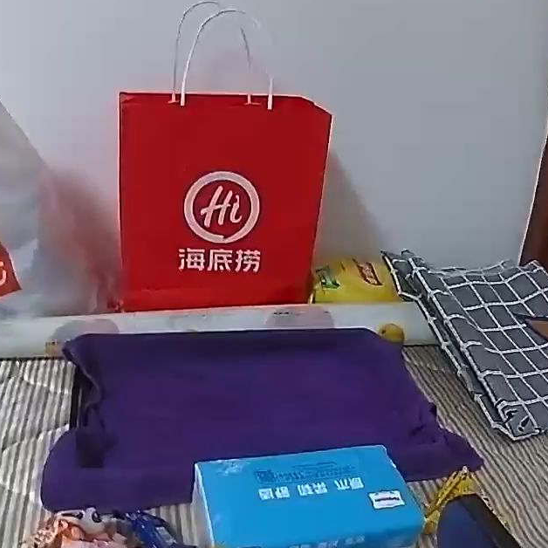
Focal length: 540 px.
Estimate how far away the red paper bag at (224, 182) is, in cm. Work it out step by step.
Physical size: about 22.5 cm
Endpoints: (119, 182), (323, 182)
Apparent size = 323 - 119 = 204 px
Depth = focal length * physical size / apparent size = 540 * 22.5 / 204 = 59.6 cm
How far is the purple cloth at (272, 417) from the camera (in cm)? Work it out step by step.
Physical size: about 33.5 cm
Endpoints: (76, 422), (435, 414)
Apparent size = sqrt((435 - 76)^2 + (422 - 414)^2) = 359 px
Depth = focal length * physical size / apparent size = 540 * 33.5 / 359 = 50.4 cm
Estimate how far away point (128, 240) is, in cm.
59.5
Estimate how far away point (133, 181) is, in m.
0.556
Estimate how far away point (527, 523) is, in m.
0.410
